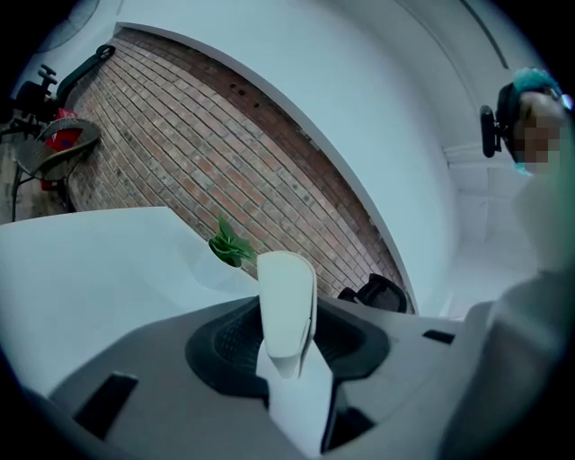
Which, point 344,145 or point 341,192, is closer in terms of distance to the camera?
point 344,145

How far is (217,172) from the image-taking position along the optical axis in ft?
1.881

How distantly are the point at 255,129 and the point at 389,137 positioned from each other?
794 millimetres

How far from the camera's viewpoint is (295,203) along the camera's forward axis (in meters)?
0.695

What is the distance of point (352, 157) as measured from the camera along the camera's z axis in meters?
0.585

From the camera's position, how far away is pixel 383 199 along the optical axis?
681 millimetres

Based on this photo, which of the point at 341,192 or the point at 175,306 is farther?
the point at 341,192

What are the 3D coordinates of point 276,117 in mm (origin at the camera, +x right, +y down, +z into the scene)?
(-59, -583, 585)

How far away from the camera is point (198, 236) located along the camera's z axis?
483 millimetres

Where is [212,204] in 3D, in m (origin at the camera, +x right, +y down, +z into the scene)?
(-0.357, -0.120, 0.593)

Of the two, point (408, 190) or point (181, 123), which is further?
point (408, 190)

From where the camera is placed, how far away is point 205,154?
0.540 meters

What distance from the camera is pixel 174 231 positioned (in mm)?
374

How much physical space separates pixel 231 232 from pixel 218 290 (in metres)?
0.168

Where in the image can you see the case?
(288, 278)

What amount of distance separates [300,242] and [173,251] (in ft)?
1.901

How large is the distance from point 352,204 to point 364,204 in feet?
0.234

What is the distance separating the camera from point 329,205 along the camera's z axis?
74.6 centimetres
